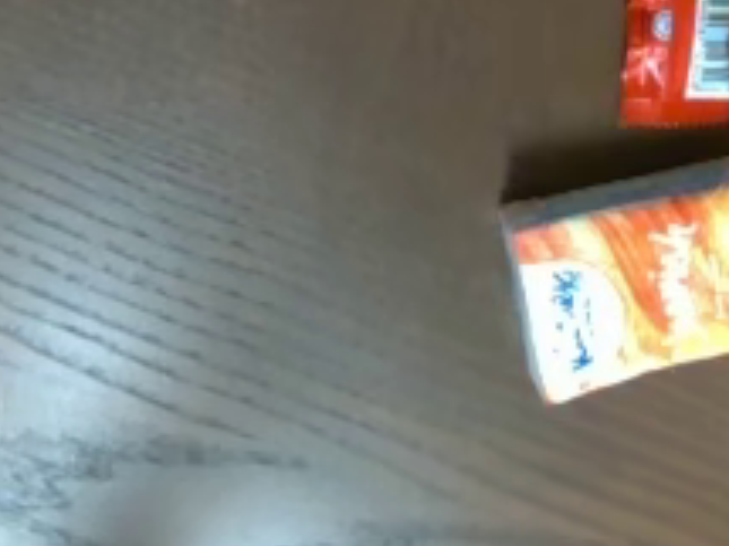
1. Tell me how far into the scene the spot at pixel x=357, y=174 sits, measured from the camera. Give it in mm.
approximately 309 mm
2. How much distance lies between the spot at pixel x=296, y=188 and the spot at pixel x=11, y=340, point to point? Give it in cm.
approximately 8.9 cm
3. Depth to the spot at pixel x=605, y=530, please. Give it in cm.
approximately 34.3 cm
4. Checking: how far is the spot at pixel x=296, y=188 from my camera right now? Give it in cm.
approximately 30.9 cm
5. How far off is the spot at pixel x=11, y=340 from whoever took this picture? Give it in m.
approximately 0.318 m
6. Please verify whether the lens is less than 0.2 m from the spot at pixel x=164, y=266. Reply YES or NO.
NO
